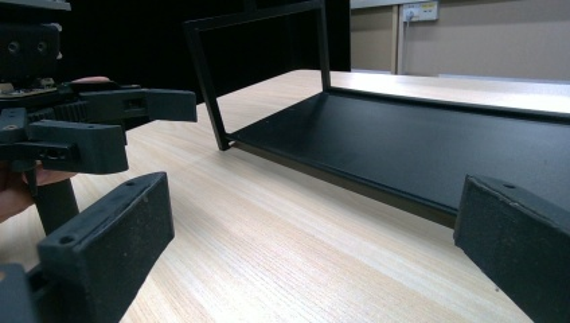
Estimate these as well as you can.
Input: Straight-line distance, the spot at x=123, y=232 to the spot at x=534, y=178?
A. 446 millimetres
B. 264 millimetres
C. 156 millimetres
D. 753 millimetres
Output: B. 264 millimetres
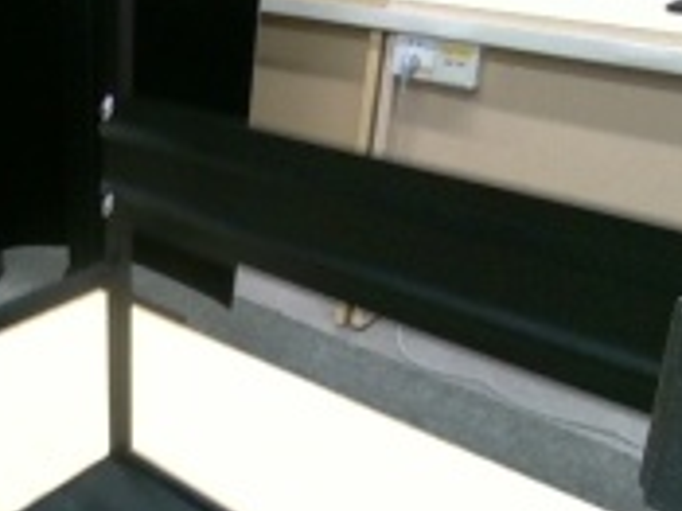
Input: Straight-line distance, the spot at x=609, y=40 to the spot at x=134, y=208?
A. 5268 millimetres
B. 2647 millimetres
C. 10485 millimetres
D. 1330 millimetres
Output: D. 1330 millimetres
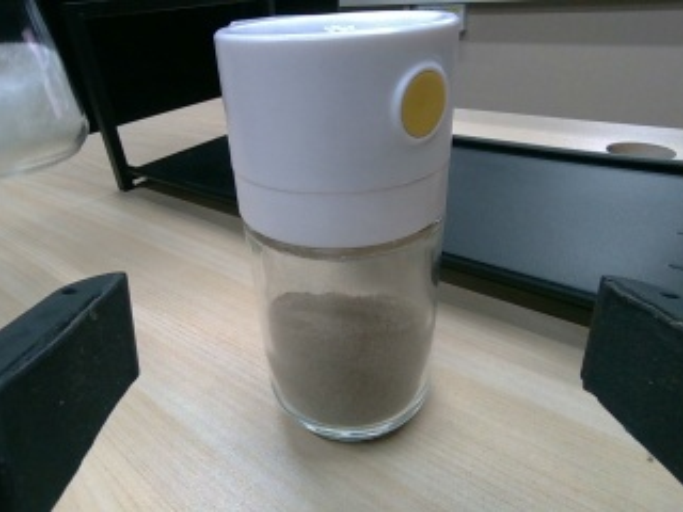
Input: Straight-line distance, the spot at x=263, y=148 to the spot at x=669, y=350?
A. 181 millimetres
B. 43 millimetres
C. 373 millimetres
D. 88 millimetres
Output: D. 88 millimetres
